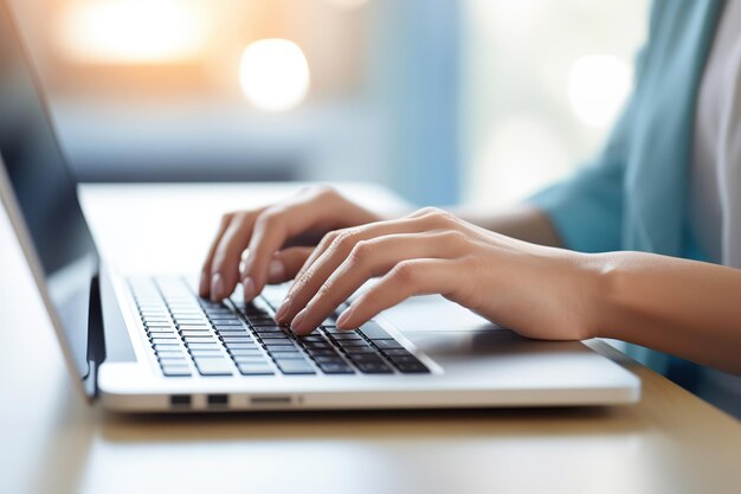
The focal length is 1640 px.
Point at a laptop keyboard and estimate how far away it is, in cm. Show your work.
Location: (255, 338)
Opposite edges: (141, 319), (427, 369)
Size in the image = √((427 − 141)² + (369 − 319)²) = 290 px
Real size ≈ 13.6 cm
Distance = focal length × real size / size in the image = 1640 × 13.6 / 290 = 76.9 cm
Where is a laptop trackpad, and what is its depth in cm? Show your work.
Location: (433, 315)
Opposite edges: (384, 312), (497, 326)
Size in the image = √((497 − 384)² + (326 − 312)²) = 114 px
Real size ≈ 6.0 cm
Distance = focal length × real size / size in the image = 1640 × 6.0 / 114 = 86.3 cm
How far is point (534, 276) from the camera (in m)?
0.786
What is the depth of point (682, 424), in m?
0.702
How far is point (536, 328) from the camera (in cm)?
78.7
